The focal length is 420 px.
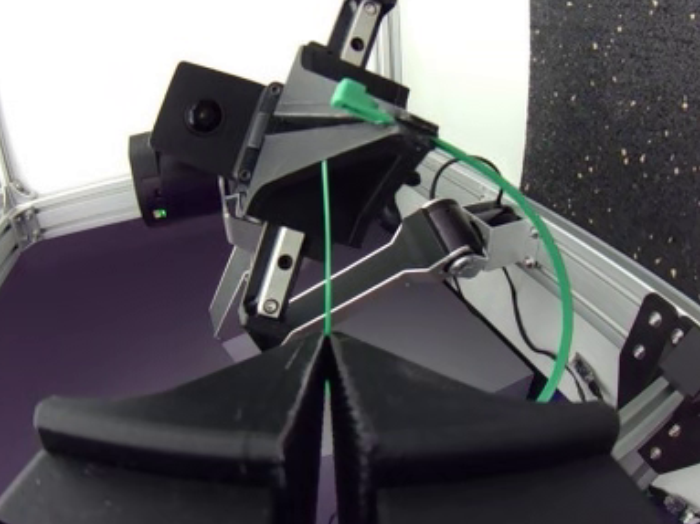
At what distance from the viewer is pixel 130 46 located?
1.855ft

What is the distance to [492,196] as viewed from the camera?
1.670ft

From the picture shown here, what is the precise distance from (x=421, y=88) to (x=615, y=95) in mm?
404

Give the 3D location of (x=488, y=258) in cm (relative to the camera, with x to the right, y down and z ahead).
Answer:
(15.8, -0.3, 45.5)

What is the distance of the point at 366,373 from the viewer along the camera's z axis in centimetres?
7.3

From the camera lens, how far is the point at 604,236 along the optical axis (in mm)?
375

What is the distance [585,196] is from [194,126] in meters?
0.387

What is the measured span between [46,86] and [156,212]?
1.902ft

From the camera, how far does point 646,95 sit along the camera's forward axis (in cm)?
27.7

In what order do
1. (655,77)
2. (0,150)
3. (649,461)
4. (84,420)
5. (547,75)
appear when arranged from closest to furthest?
(84,420) → (655,77) → (649,461) → (547,75) → (0,150)

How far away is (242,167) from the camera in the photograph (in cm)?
17.2

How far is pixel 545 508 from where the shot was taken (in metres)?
0.036

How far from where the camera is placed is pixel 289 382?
0.216 ft

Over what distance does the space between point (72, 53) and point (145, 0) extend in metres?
0.158

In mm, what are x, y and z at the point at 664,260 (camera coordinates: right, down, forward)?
(292, 5, 305)

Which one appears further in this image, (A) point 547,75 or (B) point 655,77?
(A) point 547,75

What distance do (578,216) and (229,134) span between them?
383 millimetres

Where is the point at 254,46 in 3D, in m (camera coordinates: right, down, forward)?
(-0.164, -0.375, 0.642)

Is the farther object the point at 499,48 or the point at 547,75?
the point at 499,48

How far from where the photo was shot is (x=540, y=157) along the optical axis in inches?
17.25

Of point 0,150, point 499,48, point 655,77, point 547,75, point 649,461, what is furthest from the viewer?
point 0,150

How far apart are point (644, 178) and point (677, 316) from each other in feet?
0.423

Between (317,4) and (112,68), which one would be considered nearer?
(112,68)
